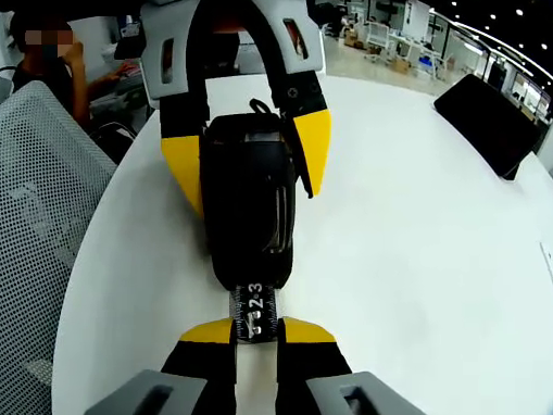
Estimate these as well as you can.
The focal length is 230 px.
**I want the depth gap: how far behind the tape measure @ <250, 202> is pixel <412, 200>? Reply in plain English. It may not be in the frame, in which case answer missing.**
About 0.094 m.

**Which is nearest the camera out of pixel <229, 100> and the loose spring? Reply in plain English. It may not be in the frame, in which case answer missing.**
missing

**Where in the image do you see the blade, and how far from the camera (in m)? It may not be in the frame, in which case answer missing.**
<255, 304>, 0.118 m

**How far away from the viewer does pixel <334, 68> sit? Reply in plain English.**
It's about 2.517 m away.

